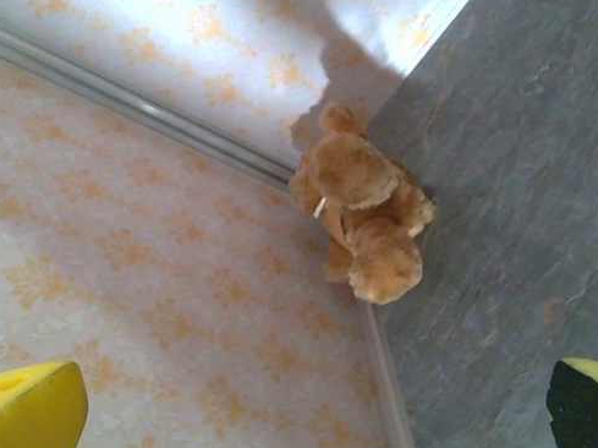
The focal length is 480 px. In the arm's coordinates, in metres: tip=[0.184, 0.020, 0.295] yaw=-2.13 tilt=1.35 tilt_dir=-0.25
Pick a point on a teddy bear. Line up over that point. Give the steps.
Teddy bear: pixel (365, 206)
Where the gripper would land: right of the picture
Error right in the picture ≈ -0.171 m
Error up in the picture ≈ 0.275 m
Picture right, in the arm's axes = (cos(yaw), sin(yaw)) = (cos(-2.13), sin(-2.13)) = (-0.531, -0.848)
Picture up, in the arm's axes = (-sin(yaw), cos(yaw)) = (0.848, -0.531)
Move = error right × picture right + error up × picture up = -0.171 × (-0.531, -0.848) + 0.275 × (0.848, -0.531) = (0.324, -0.001) m
New position = tip + move = (0.184, 0.020) + (0.324, -0.001) = (0.508, 0.019) m
Length of the move = √(0.324² + (-0.001)²) = 0.324 m
Lined up before the move (within 0.02 m)? 0.324 ≥ 0.02, so no
